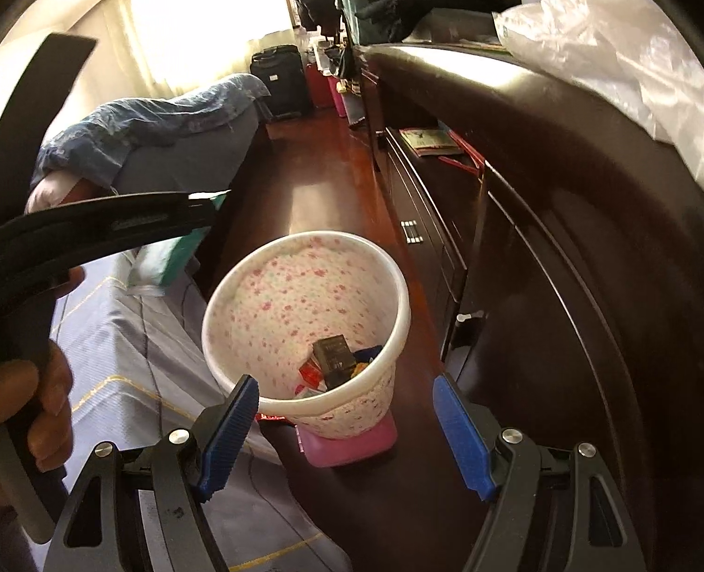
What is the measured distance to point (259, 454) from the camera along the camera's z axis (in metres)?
0.33

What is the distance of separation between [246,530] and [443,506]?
1.426ft

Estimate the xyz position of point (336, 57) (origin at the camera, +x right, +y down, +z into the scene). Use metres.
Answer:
(-0.077, -1.293, 1.228)

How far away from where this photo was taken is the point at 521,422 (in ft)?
0.73

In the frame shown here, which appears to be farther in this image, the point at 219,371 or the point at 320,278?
the point at 320,278

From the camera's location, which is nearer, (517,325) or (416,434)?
(517,325)

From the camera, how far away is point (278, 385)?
0.42m

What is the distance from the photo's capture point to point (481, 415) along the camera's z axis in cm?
8.0

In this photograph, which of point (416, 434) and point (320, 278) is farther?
point (416, 434)

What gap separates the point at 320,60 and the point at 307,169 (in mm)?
1091

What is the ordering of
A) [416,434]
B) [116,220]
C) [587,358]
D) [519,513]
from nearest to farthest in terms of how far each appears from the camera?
[519,513], [116,220], [587,358], [416,434]

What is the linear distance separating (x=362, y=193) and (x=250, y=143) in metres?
0.78

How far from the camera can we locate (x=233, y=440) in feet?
0.26

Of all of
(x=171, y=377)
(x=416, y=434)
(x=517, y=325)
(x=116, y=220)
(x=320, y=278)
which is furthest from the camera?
(x=416, y=434)

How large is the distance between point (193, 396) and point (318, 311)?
23.0cm

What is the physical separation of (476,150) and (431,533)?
632 mm

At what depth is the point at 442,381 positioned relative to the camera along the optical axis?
102 mm

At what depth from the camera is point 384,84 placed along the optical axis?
2.102 ft

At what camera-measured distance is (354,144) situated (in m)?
1.60

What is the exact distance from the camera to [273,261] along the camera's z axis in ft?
1.17

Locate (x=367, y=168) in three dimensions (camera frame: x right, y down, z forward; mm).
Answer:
(81, -592, 1361)

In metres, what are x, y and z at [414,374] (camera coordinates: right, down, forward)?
(0.145, 0.200, 0.622)

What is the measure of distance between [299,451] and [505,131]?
0.64m
